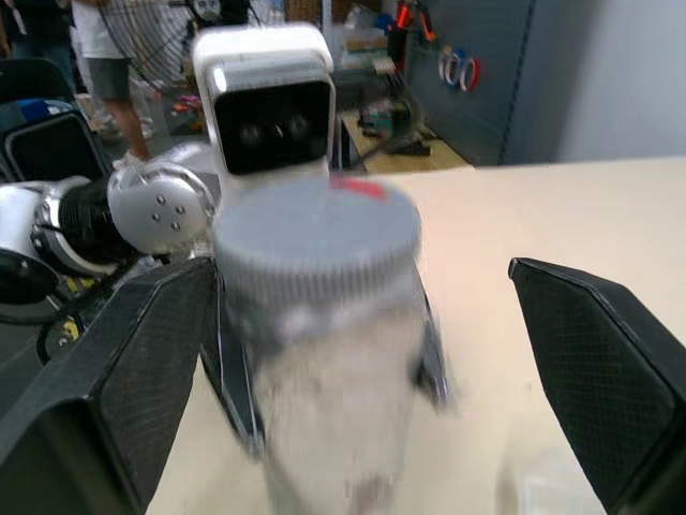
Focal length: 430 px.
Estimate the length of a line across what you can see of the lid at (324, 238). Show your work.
Actual span ~ 4.3 cm
Opposite edges: (216, 255), (419, 224)
Span in the image = sqrt((419 - 216)**2 + (255 - 224)**2) = 205 px
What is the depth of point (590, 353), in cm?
7.2
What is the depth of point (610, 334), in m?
0.067
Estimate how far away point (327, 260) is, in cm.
7.9
